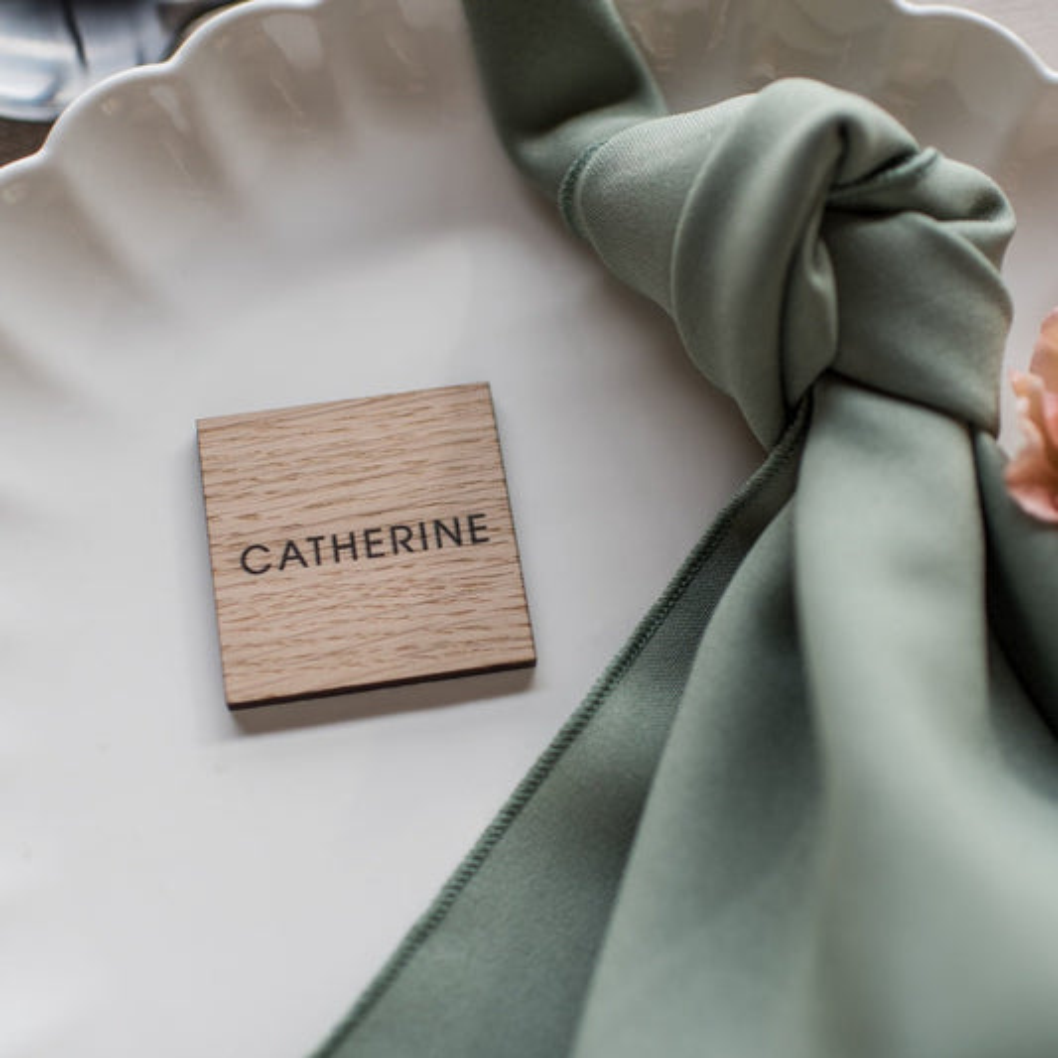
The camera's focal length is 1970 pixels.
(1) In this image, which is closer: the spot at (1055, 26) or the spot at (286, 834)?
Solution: spot at (286, 834)
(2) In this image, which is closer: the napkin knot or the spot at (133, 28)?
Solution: napkin knot
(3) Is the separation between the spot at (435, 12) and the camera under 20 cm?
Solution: no
